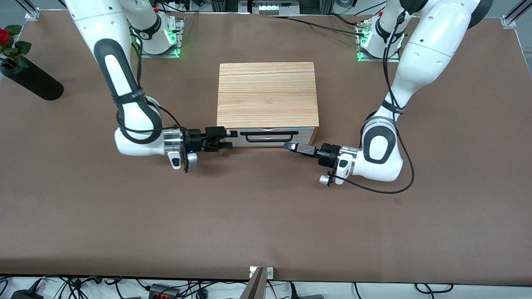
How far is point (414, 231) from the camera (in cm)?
101.1
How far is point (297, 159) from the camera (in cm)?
110.4
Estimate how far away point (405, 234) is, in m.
1.006
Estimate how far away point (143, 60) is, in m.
1.263
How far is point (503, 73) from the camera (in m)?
1.233
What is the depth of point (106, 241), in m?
1.002
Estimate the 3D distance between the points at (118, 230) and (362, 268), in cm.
90.5
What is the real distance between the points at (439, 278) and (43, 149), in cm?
161.2
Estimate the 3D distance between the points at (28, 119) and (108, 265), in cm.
74.1
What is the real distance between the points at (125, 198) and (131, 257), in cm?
22.2
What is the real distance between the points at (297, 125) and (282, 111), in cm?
7.0
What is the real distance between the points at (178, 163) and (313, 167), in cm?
52.8
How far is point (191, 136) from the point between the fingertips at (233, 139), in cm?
14.6
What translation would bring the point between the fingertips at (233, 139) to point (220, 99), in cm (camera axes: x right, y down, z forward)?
-5.0, -14.0, 3.2
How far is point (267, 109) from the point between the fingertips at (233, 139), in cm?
15.6
